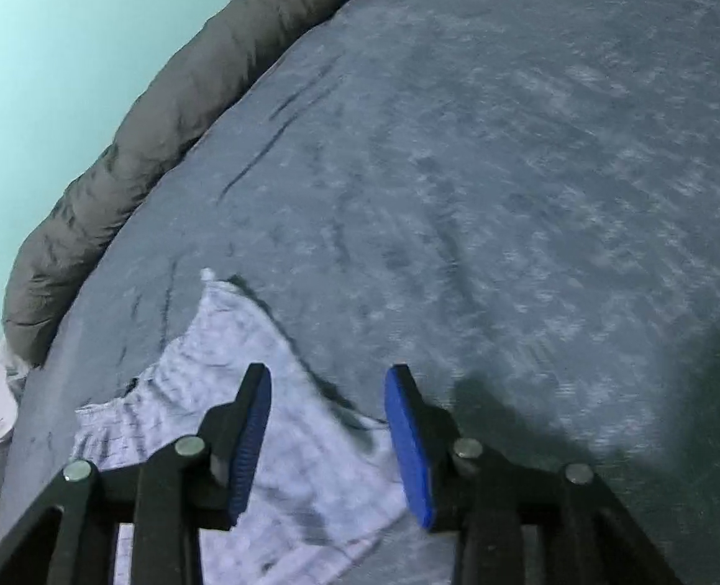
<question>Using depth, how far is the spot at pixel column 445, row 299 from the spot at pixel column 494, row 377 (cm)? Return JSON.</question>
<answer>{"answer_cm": 5.1}</answer>
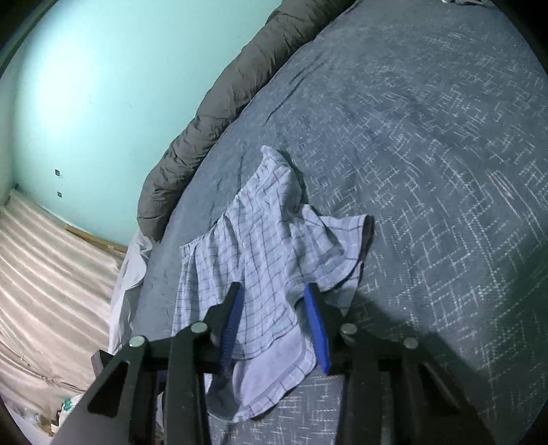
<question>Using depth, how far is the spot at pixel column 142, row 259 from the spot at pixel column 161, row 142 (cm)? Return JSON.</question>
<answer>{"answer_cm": 75.9}</answer>
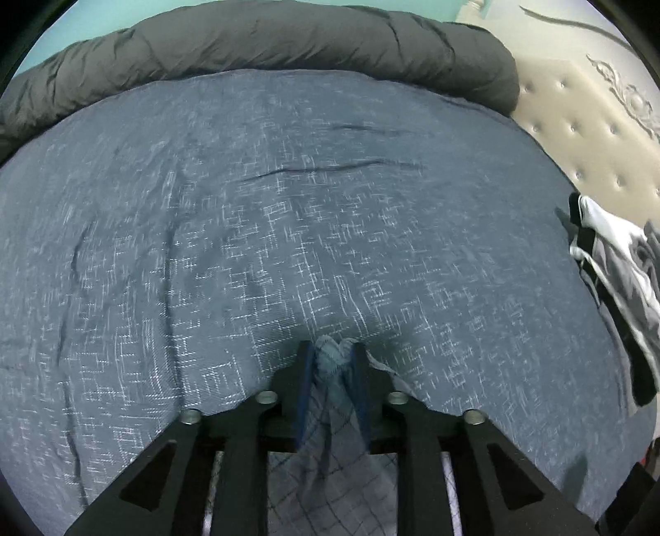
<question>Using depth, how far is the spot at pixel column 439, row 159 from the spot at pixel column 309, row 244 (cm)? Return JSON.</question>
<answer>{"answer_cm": 25.3}</answer>
